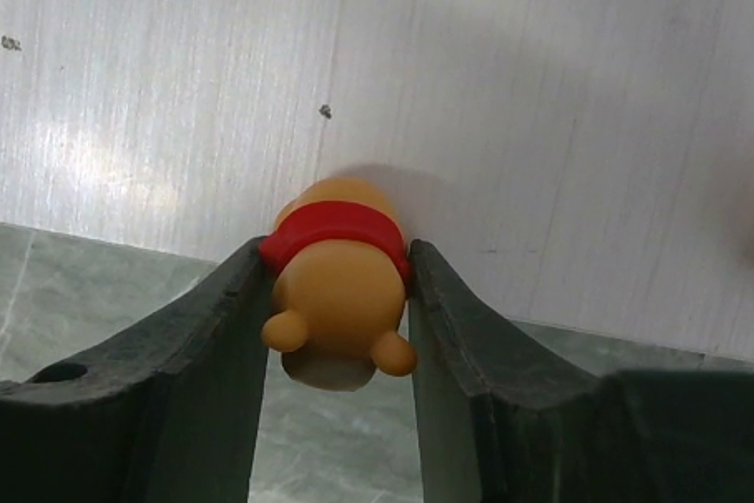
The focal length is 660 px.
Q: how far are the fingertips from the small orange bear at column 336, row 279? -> about 32 millimetres
